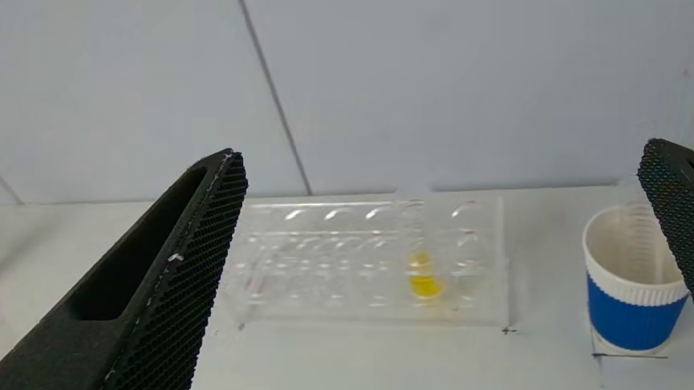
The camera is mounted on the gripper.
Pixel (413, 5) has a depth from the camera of 44 centimeters.
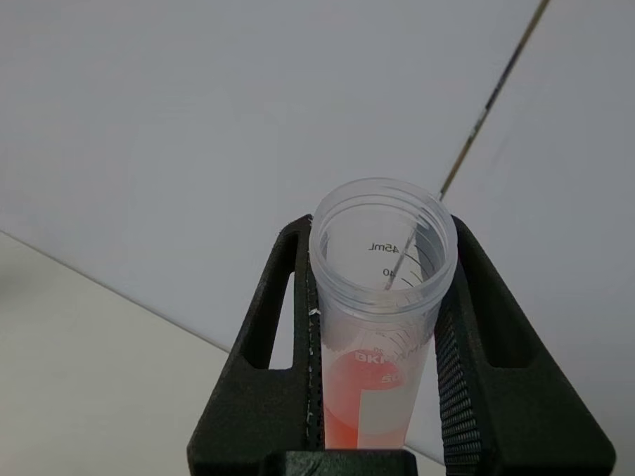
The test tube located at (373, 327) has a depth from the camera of 10 centimeters.
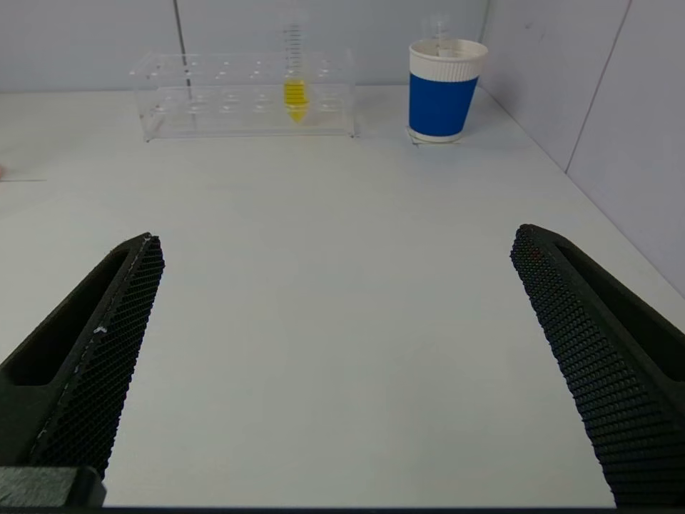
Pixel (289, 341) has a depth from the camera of 28 centimeters.
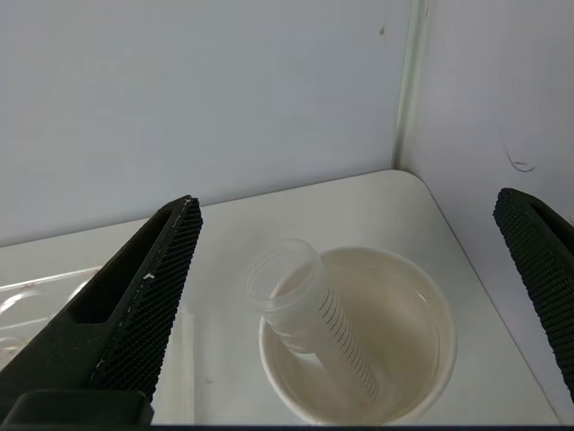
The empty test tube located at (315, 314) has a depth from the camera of 17 centimeters.
